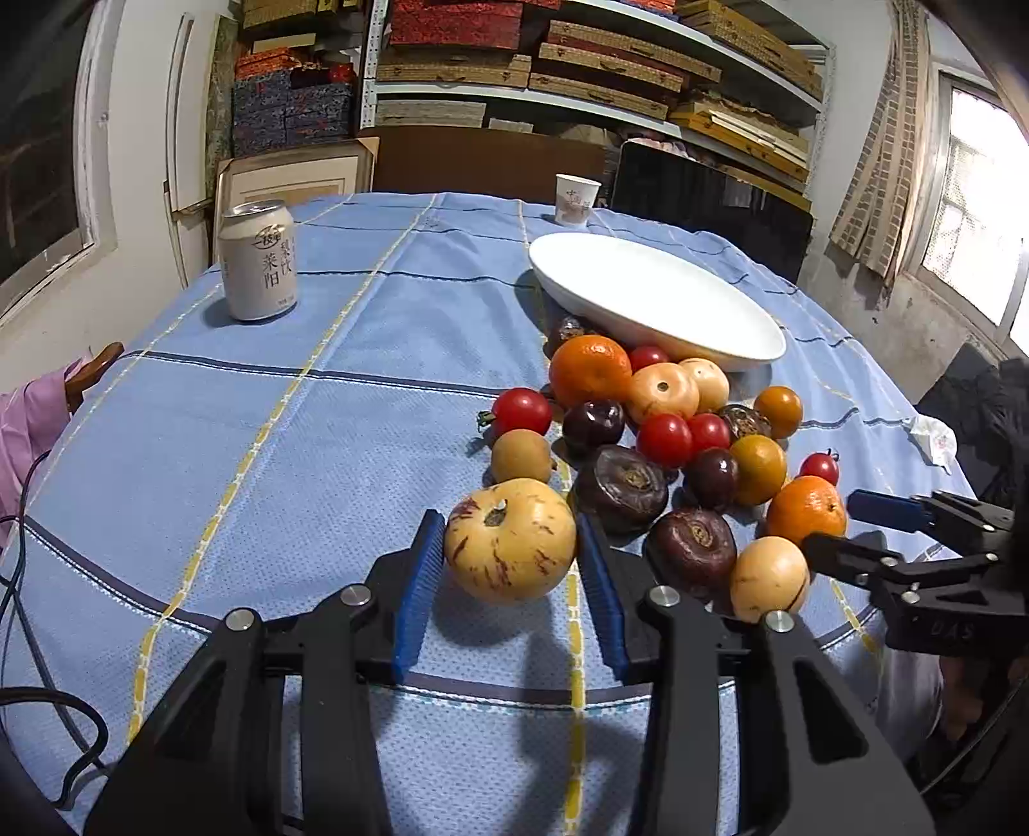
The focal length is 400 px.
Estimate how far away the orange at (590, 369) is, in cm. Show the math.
True span ≈ 4.5 cm
Endpoints: (549, 375), (630, 364)
Span in pixels = sqrt((630 - 549)^2 + (375 - 364)^2) = 82 px
Depth = focal length * true span / span in pixels = 400 * 4.5 / 82 = 22.0 cm
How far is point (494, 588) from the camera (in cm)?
10.3
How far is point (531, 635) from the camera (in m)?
0.13
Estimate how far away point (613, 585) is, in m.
0.08
